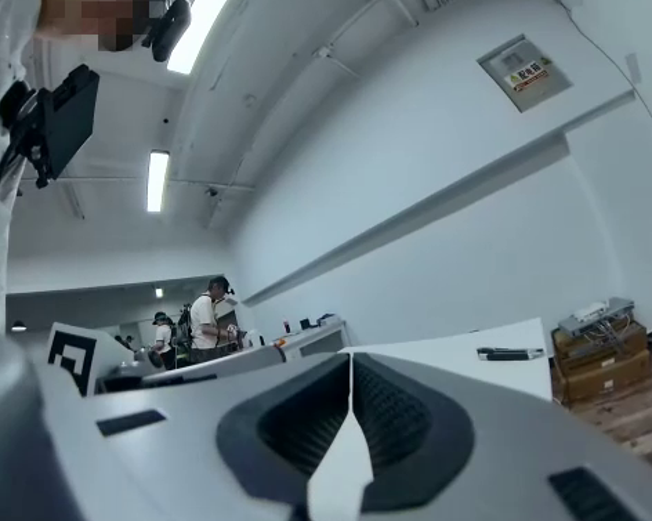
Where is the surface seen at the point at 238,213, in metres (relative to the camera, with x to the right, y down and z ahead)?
(-1.765, -0.923, 3.984)

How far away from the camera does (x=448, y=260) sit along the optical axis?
4.876ft

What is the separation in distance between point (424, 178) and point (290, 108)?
186.4cm

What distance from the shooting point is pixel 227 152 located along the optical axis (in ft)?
9.062

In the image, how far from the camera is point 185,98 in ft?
5.310

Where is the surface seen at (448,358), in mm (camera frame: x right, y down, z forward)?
(326, 272, 483)

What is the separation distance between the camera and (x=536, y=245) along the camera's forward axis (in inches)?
39.74

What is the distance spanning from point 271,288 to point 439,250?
102.97 inches

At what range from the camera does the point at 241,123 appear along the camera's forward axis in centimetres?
237.0

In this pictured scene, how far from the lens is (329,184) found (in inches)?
84.42

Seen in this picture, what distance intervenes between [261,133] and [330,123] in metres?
0.971

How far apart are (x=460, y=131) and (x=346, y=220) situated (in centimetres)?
126.4

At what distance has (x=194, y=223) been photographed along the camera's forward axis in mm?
4172

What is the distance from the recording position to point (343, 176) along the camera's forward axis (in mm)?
1997

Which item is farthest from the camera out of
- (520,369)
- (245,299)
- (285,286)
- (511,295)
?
(245,299)

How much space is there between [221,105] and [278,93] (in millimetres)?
713

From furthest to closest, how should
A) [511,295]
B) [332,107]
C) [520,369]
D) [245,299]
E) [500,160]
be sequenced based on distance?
[245,299], [332,107], [511,295], [500,160], [520,369]

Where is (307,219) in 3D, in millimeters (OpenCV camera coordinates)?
(-225, -492, 2445)

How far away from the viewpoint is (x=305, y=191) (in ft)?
7.971

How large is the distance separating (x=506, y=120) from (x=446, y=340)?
1476mm

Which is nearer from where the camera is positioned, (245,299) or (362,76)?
(362,76)

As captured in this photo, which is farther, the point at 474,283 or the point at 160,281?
the point at 160,281

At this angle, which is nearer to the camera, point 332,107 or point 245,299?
point 332,107
